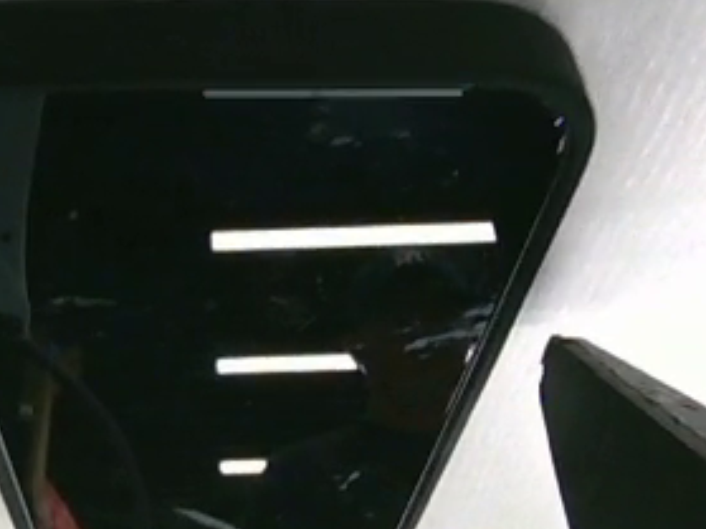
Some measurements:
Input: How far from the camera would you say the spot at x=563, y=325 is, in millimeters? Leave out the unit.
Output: 162
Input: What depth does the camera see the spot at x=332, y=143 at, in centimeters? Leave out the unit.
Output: 10.1
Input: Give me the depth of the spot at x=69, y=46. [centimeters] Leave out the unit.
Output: 9.0
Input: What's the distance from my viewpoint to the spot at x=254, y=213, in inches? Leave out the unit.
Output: 4.3
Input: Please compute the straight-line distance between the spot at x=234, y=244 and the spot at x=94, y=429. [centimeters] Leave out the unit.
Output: 4.9
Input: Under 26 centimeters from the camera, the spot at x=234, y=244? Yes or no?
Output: yes
